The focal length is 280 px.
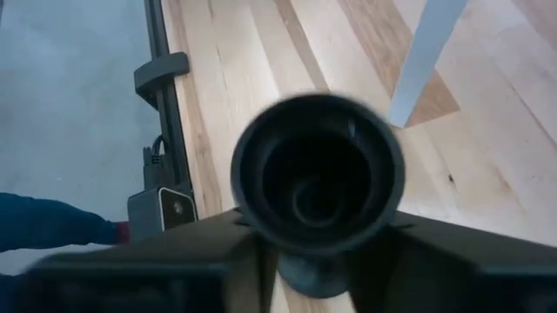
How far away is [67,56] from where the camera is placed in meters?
1.664

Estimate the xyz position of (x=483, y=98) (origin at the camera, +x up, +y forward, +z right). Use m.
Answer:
(0.047, 0.225, 0.165)

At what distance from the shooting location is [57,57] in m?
1.678

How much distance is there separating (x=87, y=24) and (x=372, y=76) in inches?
82.15

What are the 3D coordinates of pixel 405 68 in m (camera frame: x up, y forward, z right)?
(0.053, 0.168, 0.075)

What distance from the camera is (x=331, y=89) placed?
0.256 metres

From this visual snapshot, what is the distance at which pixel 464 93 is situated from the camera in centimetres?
23.0

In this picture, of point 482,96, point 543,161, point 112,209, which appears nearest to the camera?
point 543,161

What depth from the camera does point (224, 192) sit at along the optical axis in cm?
24.2

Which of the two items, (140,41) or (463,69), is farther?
(140,41)

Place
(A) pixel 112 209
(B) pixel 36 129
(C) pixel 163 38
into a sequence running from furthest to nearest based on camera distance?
1. (B) pixel 36 129
2. (A) pixel 112 209
3. (C) pixel 163 38

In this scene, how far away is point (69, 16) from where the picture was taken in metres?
1.794

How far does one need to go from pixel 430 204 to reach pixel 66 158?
168.5cm

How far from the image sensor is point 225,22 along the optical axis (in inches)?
12.20

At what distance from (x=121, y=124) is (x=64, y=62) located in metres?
0.666

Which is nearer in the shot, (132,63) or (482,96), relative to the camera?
(482,96)

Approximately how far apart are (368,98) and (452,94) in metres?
0.067

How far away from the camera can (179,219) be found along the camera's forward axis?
0.681 ft

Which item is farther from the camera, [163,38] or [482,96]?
[163,38]

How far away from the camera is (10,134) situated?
1.541 meters

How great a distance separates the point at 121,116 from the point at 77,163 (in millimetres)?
310

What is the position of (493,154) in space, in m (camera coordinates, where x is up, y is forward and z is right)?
(0.002, 0.210, 0.161)

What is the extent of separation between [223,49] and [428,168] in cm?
22.8
